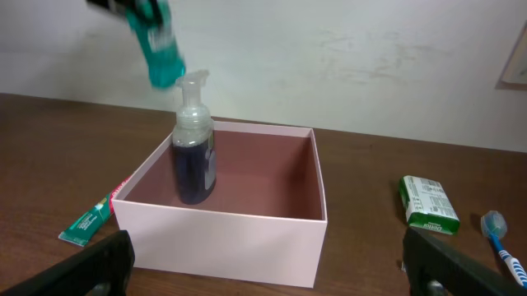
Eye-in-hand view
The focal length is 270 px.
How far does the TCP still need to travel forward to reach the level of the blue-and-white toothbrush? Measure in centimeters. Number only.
19.7

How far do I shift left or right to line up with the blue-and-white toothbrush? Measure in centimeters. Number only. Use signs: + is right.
29.3

